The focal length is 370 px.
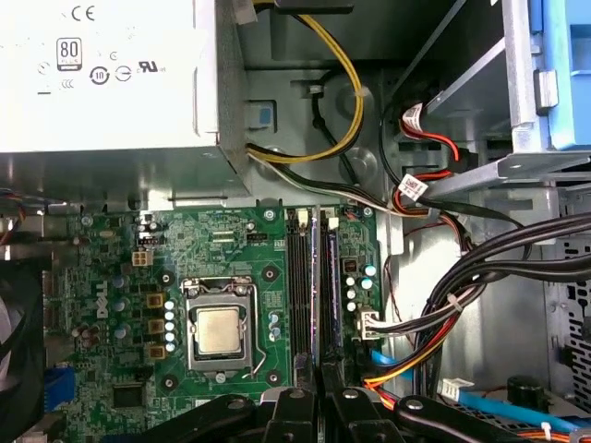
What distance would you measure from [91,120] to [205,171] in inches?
2.21

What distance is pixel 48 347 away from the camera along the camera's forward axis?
0.823 feet

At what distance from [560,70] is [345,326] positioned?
196mm

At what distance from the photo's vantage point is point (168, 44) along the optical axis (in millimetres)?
129

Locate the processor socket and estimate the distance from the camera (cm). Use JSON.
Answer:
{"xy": [220, 330], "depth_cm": 25.9}

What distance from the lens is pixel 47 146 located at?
0.415 feet

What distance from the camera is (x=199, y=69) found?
0.423 feet

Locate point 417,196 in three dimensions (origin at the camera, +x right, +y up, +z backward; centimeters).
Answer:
(6.9, 1.7, -20.6)

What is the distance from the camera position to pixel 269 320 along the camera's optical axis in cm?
26.7

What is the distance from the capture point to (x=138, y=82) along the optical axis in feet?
0.420

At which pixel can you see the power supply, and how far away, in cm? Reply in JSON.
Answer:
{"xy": [102, 75], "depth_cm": 12.8}

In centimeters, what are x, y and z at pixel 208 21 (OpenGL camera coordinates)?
(-3.1, 7.3, -13.0)

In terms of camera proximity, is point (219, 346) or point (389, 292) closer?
point (219, 346)

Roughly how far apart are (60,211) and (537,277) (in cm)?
31.6

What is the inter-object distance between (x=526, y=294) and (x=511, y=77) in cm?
22.7

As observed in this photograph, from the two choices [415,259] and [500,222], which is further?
[415,259]

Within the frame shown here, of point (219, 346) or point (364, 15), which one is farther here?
point (219, 346)

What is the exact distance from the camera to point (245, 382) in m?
0.264

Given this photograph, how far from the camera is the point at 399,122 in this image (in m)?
0.242
